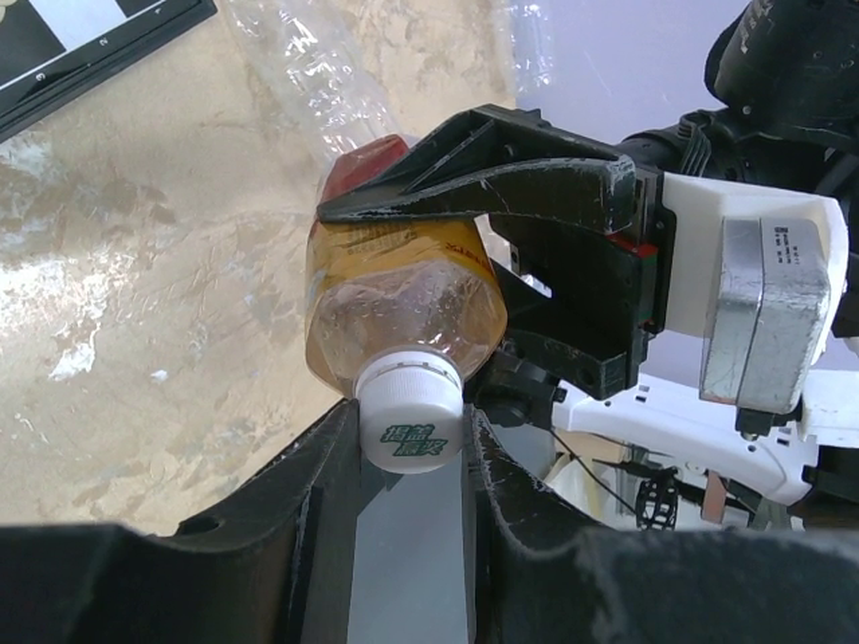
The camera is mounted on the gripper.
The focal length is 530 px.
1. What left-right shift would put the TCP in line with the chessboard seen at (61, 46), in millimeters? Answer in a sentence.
The arm's lateral step to align the jaws with the chessboard seen at (61, 46) is 159 mm to the left.
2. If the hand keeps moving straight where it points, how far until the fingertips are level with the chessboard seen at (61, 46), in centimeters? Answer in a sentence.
The chessboard seen at (61, 46) lies ahead of the gripper tips, along the gripper axis, by 16.8 cm.
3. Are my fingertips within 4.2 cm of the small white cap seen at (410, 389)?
yes
